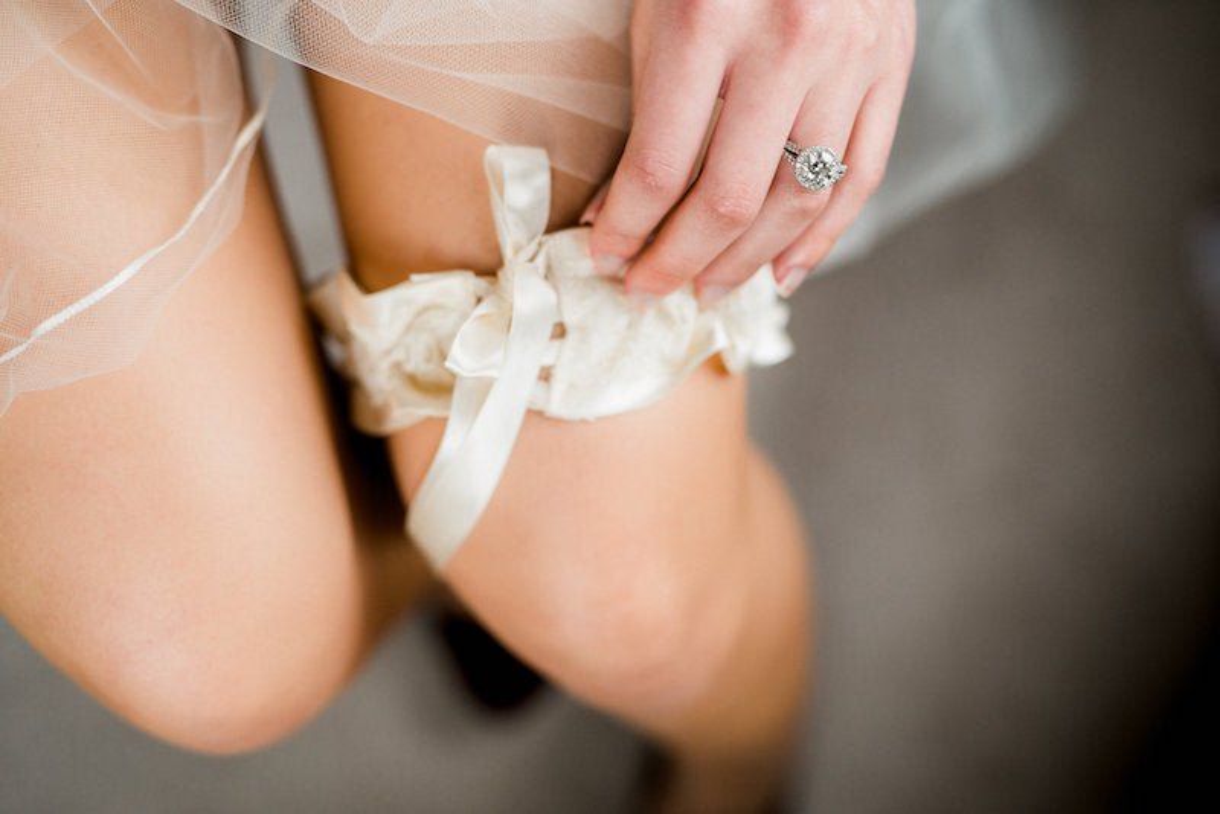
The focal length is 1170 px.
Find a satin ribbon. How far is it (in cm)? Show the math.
Pixel: (493, 360)
Edge pixels: (438, 570), (542, 150)
Size in the image = sqrt((542 - 438)^2 + (570 - 150)^2) = 433 px
Real size: about 13.8 cm
Depth = focal length * real size / size in the image = 1170 * 13.8 / 433 = 37.3 cm
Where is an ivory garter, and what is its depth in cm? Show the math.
Pixel: (520, 348)
Edge pixels: (356, 389), (772, 284)
Size in the image = sqrt((772 - 356)^2 + (389 - 284)^2) = 429 px
Real size: about 14.1 cm
Depth = focal length * real size / size in the image = 1170 * 14.1 / 429 = 38.5 cm
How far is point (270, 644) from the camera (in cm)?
41.4
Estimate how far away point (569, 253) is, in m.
0.375
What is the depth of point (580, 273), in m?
0.377
